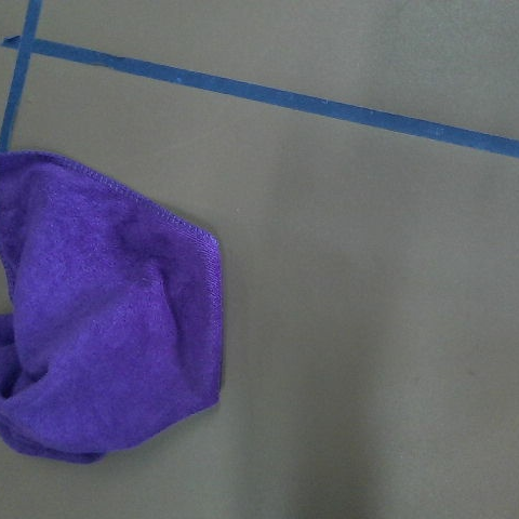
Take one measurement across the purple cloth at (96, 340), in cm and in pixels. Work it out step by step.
True span ~ 19.0 cm
Edges: (84, 462), (113, 181)
Span in pixels = sqrt((113 - 84)**2 + (462 - 181)**2) = 282 px
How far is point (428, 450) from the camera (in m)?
0.313
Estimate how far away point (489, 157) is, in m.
0.303
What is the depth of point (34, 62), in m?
0.341
